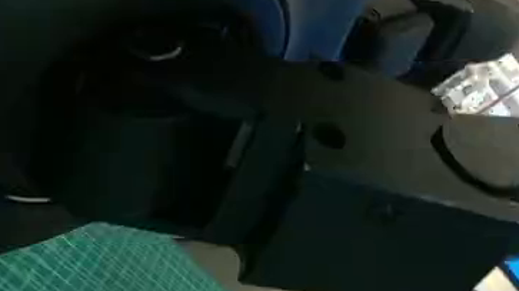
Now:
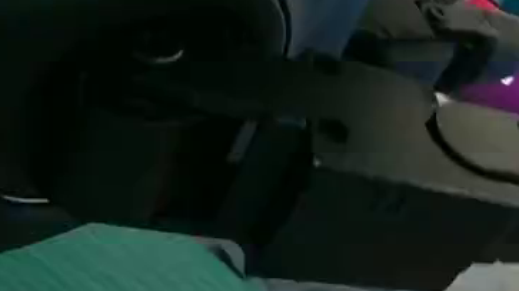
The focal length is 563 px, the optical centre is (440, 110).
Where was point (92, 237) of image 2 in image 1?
out of view
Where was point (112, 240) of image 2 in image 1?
out of view
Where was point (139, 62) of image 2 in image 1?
on the gripper
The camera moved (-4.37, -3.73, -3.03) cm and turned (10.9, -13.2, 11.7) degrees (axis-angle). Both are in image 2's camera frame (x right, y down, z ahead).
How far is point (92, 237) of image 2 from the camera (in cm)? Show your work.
Same point in image 1: out of view, so can't triangulate
Depth ≈ 38.1 cm
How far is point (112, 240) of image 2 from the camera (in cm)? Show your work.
Same point in image 1: out of view, so can't triangulate
Depth ≈ 39.4 cm
